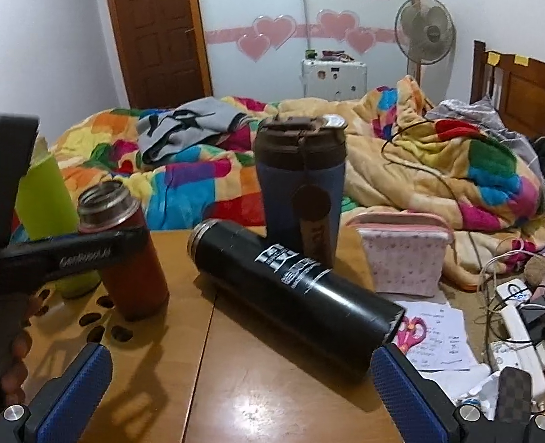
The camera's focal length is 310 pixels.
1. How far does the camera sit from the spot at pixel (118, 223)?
22.3 cm or so.
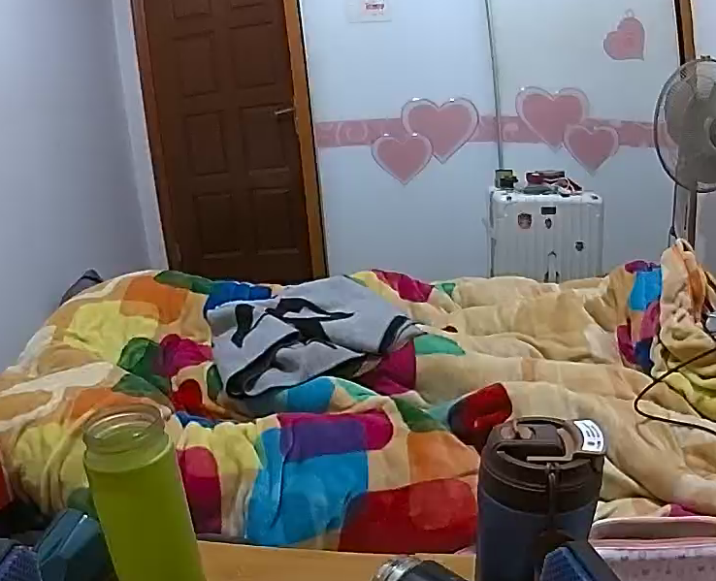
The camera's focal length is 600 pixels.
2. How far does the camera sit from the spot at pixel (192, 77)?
281.4 cm or so.
